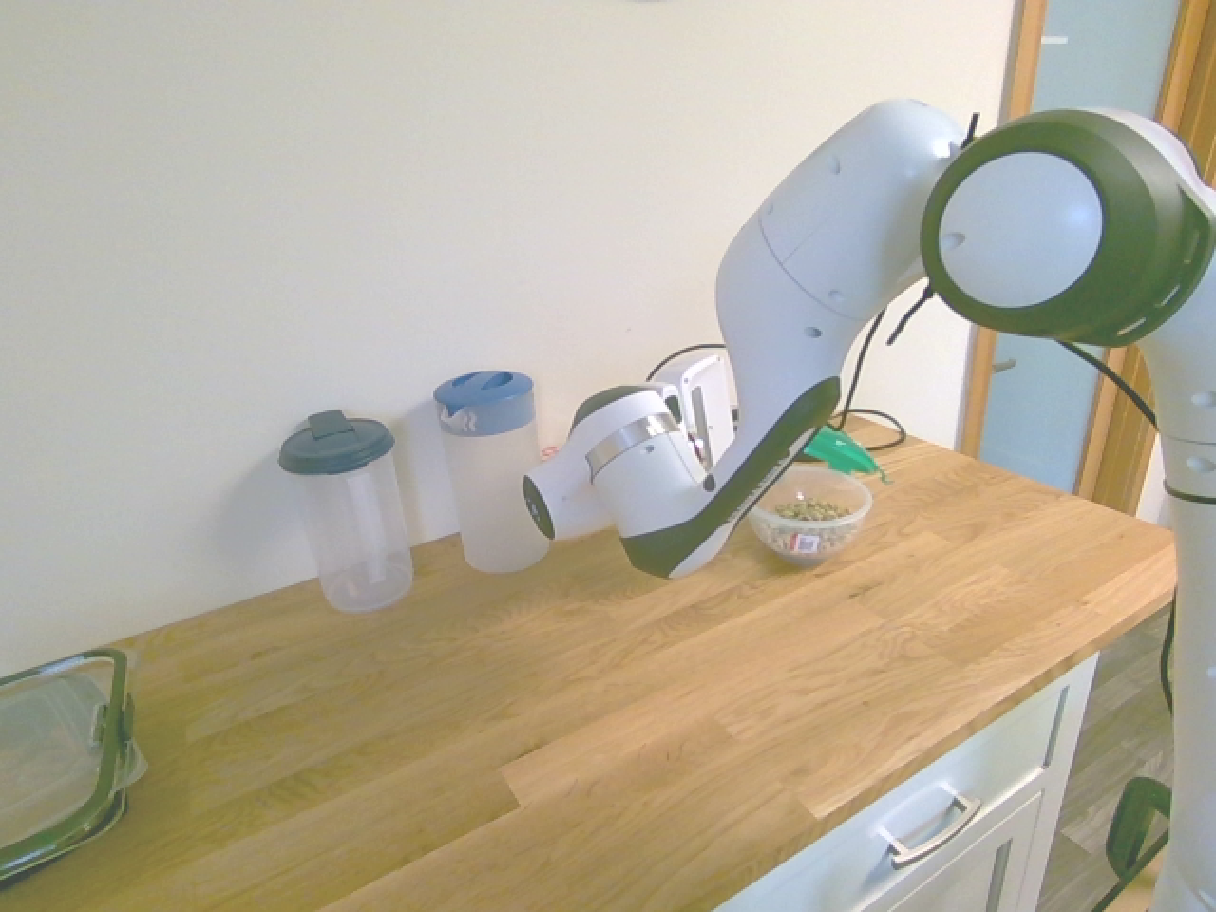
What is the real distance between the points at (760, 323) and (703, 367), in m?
0.308
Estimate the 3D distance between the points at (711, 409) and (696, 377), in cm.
4.4
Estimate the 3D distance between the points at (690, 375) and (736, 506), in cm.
23.8
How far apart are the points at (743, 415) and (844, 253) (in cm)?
14.4
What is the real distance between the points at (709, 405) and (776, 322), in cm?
33.2
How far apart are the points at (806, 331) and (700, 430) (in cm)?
33.6
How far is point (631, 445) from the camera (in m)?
0.655
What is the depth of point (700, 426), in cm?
82.5
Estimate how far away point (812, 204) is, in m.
0.453
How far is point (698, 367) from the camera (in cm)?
80.7
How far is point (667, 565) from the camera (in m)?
0.647
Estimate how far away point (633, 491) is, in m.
0.651
